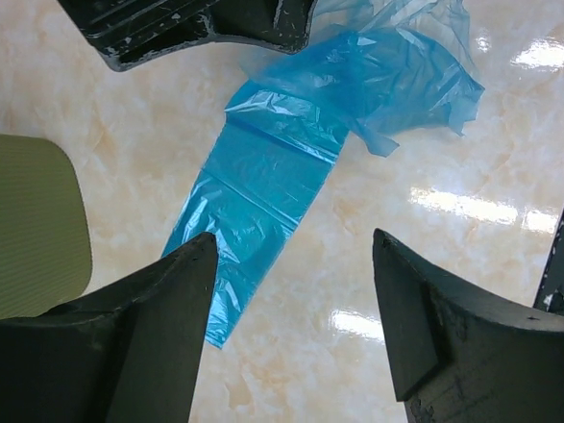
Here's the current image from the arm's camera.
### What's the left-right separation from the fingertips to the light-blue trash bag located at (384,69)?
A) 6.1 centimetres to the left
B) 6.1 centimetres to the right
B)

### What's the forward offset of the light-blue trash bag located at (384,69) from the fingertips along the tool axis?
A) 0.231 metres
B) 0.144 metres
B)

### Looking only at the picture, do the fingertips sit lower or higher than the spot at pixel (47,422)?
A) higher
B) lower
A)

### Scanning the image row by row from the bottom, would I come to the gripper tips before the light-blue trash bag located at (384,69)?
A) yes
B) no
A)

